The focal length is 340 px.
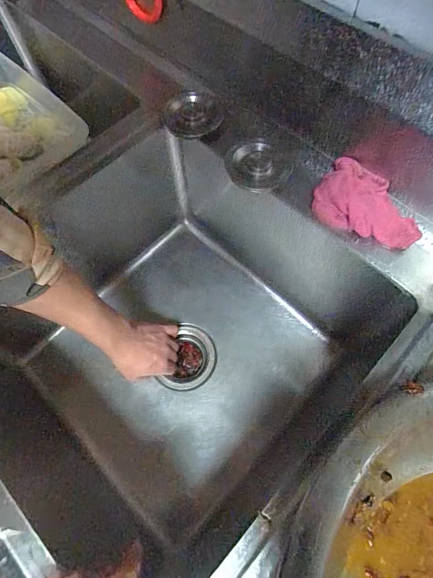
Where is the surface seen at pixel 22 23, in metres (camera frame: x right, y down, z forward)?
(-0.348, -0.476, 0.603)

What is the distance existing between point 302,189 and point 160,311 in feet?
1.059

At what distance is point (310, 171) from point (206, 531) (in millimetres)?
500

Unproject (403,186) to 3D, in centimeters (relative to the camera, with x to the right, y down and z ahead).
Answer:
(21.4, -11.7, 38.4)

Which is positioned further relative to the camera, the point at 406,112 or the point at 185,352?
the point at 185,352

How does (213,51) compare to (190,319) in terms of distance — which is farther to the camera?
(190,319)

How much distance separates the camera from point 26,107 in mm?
661

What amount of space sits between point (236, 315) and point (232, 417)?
6.85 inches

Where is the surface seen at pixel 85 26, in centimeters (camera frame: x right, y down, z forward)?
(-22.0, -44.0, 56.3)

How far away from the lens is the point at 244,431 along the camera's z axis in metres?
0.528

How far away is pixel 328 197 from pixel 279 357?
294 mm

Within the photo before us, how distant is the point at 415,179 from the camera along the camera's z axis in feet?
1.211

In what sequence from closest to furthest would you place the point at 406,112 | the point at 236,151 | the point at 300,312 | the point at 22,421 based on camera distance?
the point at 406,112 < the point at 236,151 < the point at 22,421 < the point at 300,312

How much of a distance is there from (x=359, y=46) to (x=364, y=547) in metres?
0.497

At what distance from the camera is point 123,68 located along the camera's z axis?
56.3 cm

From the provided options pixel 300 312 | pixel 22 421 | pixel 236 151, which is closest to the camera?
pixel 236 151

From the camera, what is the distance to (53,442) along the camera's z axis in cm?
49.1

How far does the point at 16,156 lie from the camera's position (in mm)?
610

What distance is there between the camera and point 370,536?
0.337 m

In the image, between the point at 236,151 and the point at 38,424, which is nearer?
the point at 236,151

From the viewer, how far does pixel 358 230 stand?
1.268 ft

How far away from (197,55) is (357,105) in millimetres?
258

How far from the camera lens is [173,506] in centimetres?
47.4
